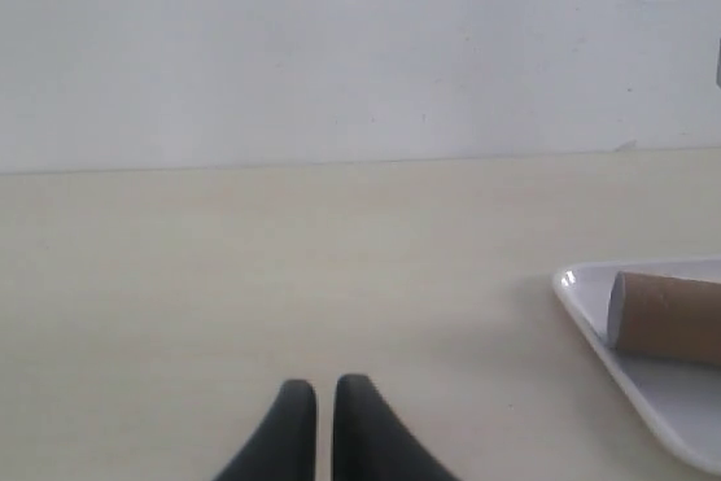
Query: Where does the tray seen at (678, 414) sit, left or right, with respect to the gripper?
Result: right
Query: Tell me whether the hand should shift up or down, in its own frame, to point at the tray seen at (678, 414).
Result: down
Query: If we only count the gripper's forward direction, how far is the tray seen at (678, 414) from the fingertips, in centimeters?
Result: 21.2
